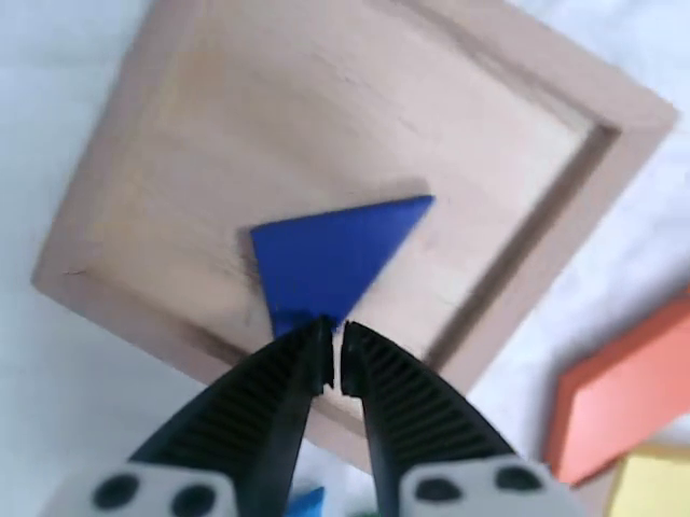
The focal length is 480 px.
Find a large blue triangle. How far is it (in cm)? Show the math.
Pixel: (329, 260)
Opposite edges: (340, 210), (356, 302)
Size in pixels = sqrt((356 - 340)**2 + (302 - 210)**2) = 93 px
Actual size ~ 2.5 cm
Distance = focal length * actual size / size in pixels = 480 * 2.5 / 93 = 12.9 cm
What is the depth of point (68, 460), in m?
0.152
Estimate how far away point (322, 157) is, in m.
0.123
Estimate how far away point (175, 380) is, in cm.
14.3
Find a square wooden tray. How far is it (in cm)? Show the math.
Pixel: (604, 120)
Opposite edges: (124, 63), (540, 296)
Size in pixels = sqrt((540 - 124)**2 + (296 - 63)**2) = 477 px
Actual size ~ 12.1 cm
Distance = focal length * actual size / size in pixels = 480 * 12.1 / 477 = 12.2 cm
